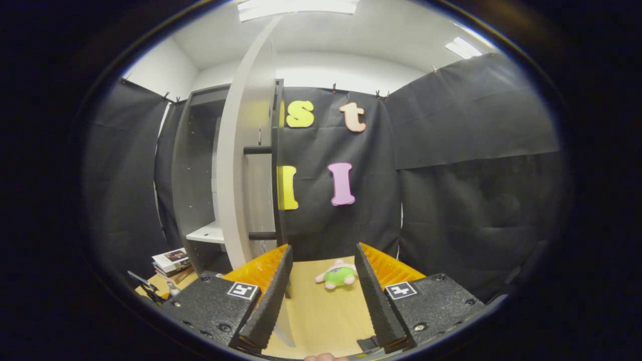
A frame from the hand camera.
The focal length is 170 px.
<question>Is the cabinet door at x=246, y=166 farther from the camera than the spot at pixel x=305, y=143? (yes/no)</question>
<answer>no</answer>
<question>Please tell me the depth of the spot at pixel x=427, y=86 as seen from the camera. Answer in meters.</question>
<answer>The depth is 0.660 meters.</answer>
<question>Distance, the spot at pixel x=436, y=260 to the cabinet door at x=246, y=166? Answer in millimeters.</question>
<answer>I'd say 1155 millimeters.</answer>
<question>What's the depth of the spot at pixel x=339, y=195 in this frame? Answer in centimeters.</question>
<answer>Estimated at 106.2 centimeters.</answer>
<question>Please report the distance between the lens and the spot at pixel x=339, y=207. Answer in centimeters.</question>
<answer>Depth: 106.5 centimeters.</answer>
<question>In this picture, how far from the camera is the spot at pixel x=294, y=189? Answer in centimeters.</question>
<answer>The spot at pixel x=294, y=189 sits about 101.7 centimeters away.</answer>
